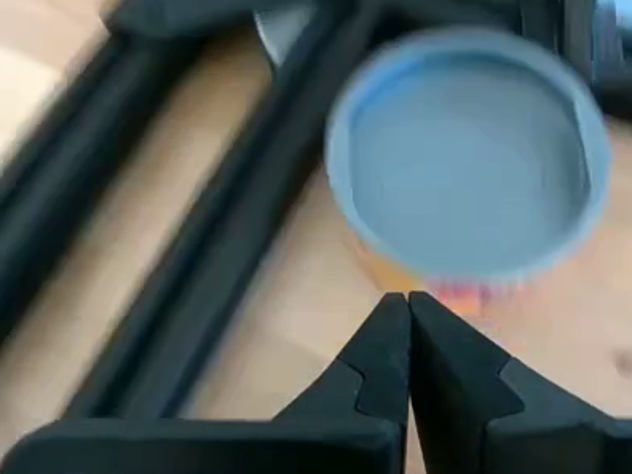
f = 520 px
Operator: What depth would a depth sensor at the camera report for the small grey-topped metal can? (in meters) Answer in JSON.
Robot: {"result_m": 0.128}
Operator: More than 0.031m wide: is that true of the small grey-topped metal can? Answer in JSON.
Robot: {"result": true}
